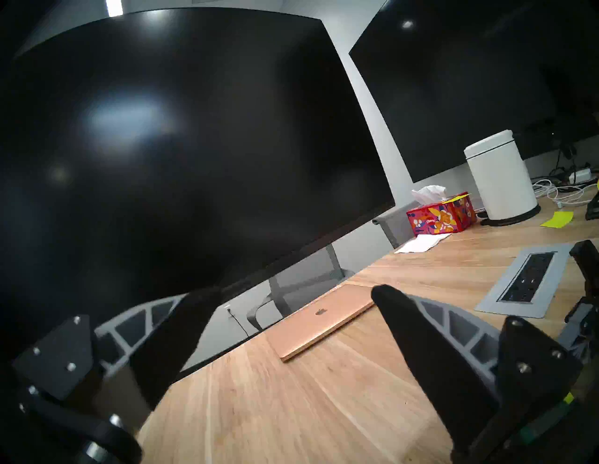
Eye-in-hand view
I'd like the distance from the camera to point (218, 237). Reply in plain English.
Maybe 22.9 cm.

Need to know if point (352, 374) is further from the camera than point (378, 252).
No

Work out how far point (468, 112) is from the camera's viewpoint. Reply in plain English.
Close to 88.4 cm.

Point (262, 61): less than 70 cm from camera?
Yes

What is the depth value of point (289, 88)? Reply in plain English.
The depth is 29.4 cm.

So how far away from us is point (385, 437) in this picture? Reply in plain English.
It's about 20.9 cm away.

